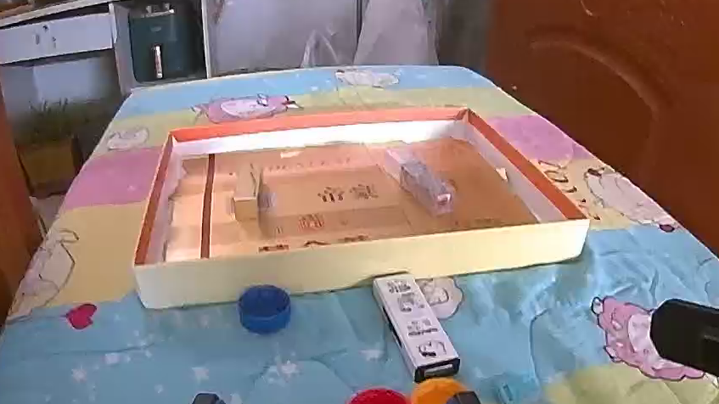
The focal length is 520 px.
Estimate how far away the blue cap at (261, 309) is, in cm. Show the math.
Physical span ≈ 3.1 cm
Edges: (237, 309), (291, 309)
Span in pixels = 291 - 237 = 54 px
Depth = focal length * physical span / span in pixels = 520 * 3.1 / 54 = 29.9 cm
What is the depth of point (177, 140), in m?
0.471
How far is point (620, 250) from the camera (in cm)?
35.7
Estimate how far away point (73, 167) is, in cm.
179.2
